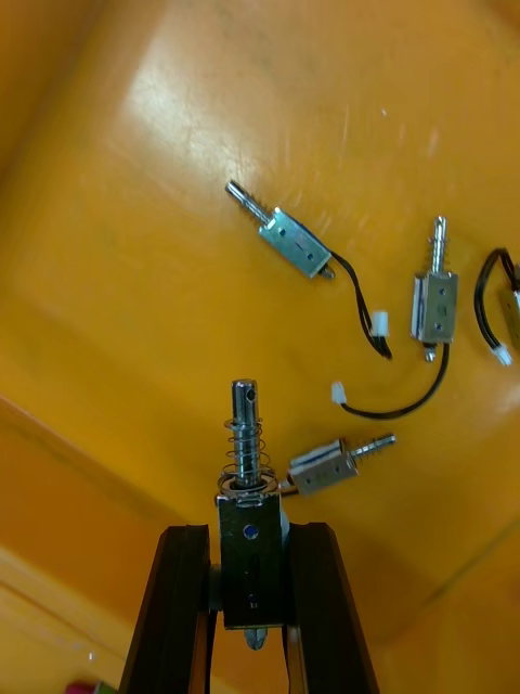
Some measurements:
Question: Figure out whether point (250, 227) or point (390, 519) is nearer the camera.
Answer: Point (250, 227)

Question: Figure out whether point (421, 552) or point (283, 217) is nearer the camera.
Answer: Point (283, 217)

Question: Figure out whether point (105, 518) or point (37, 24) is nearer the camera.
Answer: Point (37, 24)

Question: depth from camera for point (247, 151)
(Unit: mm)
Answer: 183mm

Question: What's the 3D distance point (421, 552) to point (283, 217) in mm?
Answer: 189mm

Question: What is the Euclidean distance between point (247, 151) and point (250, 227) in mm?
Answer: 32mm

